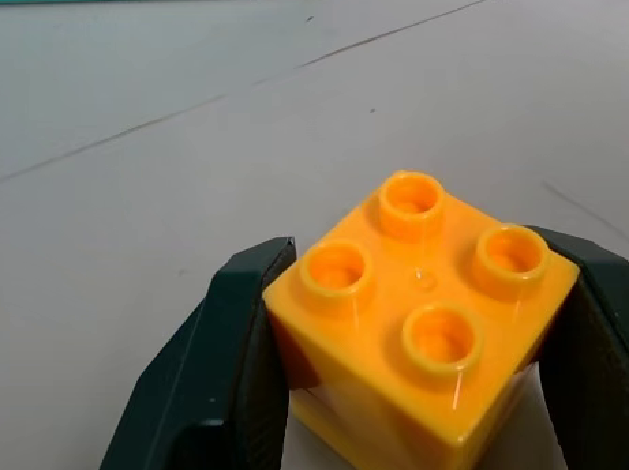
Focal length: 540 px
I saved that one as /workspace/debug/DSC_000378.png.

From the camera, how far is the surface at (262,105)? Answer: 164 mm.
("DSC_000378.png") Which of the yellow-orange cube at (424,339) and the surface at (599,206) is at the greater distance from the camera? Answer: The surface at (599,206).
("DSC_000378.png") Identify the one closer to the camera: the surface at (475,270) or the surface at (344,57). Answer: The surface at (475,270).
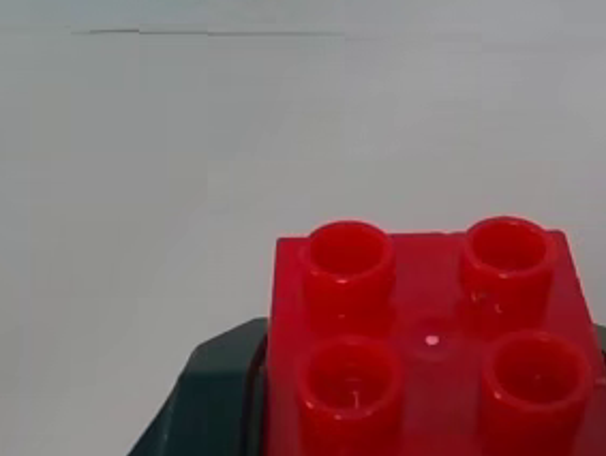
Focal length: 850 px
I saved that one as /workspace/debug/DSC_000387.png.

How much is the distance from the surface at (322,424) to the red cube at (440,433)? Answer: 10 mm.
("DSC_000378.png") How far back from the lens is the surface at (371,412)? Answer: 72 mm.
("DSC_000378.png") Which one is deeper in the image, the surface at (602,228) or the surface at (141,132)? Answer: The surface at (141,132).
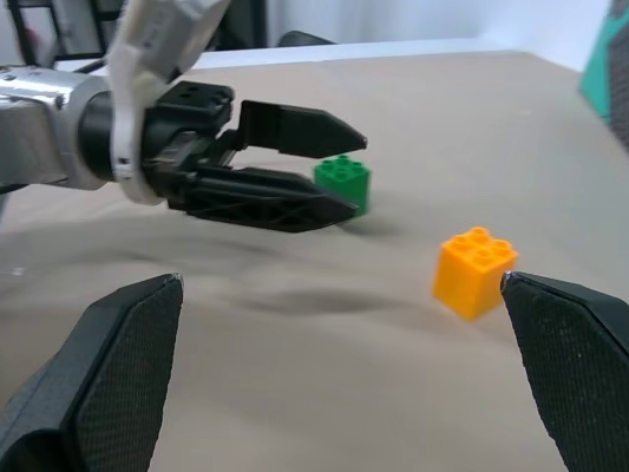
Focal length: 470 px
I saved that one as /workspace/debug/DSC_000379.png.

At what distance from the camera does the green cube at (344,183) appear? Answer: 321 mm.
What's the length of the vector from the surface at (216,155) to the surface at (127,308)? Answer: 182 mm.
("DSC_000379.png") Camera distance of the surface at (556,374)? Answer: 82 mm.
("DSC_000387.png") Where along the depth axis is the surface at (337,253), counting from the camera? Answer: 80 mm.
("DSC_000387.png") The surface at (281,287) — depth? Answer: 82 mm.
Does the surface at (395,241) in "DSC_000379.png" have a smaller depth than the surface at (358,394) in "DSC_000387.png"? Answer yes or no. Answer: No.
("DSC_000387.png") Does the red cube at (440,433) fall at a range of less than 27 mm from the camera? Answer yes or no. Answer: No.
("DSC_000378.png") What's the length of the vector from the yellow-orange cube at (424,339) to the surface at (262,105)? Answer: 113 mm.
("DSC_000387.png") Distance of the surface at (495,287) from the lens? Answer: 74 mm.
